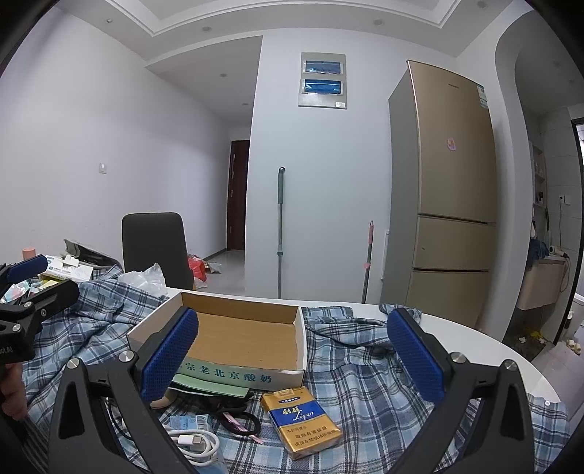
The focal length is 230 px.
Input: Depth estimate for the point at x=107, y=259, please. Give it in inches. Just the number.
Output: 19.2
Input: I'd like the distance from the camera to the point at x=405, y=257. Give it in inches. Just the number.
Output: 40.1
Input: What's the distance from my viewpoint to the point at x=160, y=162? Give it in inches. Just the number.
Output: 81.3
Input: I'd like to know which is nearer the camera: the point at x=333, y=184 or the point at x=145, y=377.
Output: point at x=145, y=377
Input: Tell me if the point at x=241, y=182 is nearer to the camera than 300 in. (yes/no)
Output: Yes
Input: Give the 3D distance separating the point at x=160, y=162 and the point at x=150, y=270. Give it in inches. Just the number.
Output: 84.3
